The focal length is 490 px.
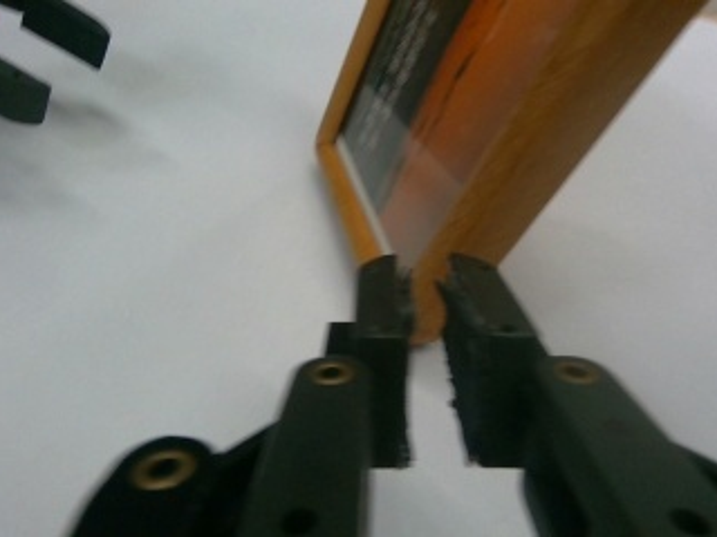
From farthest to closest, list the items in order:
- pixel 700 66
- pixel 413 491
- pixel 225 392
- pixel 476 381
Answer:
1. pixel 700 66
2. pixel 225 392
3. pixel 413 491
4. pixel 476 381

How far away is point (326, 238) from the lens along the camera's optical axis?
0.719ft

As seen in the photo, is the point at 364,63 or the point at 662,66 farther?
the point at 662,66

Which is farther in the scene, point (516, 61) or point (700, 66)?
point (700, 66)

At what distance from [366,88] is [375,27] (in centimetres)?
2.4

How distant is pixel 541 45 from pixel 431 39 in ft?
0.191

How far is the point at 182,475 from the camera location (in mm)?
57

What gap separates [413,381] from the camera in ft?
0.559

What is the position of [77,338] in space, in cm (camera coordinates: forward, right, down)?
(19.3, -10.8, 2.7)

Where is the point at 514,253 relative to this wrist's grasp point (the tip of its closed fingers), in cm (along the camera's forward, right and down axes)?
(9.2, 5.2, -1.3)

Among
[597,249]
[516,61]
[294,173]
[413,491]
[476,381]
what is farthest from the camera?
[294,173]

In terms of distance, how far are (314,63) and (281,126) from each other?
2.73 inches

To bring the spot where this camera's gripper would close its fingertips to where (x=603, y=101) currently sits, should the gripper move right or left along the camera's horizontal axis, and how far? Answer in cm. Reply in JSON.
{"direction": "right", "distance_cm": 4.6}

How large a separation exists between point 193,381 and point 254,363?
0.072 ft

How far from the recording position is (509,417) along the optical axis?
0.075 meters

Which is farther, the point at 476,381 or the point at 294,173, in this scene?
the point at 294,173

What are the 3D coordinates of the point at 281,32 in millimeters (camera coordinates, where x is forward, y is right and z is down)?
(346, -54, -167)

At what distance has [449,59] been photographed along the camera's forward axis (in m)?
0.152

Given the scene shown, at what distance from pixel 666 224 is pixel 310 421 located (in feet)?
0.683

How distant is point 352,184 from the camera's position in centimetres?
20.7

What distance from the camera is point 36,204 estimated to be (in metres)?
0.243

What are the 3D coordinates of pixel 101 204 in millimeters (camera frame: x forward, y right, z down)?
(241, -124, -31)

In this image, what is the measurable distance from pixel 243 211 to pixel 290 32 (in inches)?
7.05

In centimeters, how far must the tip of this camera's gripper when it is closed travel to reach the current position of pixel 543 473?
5.2

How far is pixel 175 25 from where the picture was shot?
0.361 meters

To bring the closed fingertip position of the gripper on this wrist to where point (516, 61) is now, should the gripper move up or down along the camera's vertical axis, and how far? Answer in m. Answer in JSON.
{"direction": "up", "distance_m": 0.060}

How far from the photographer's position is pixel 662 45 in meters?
0.108
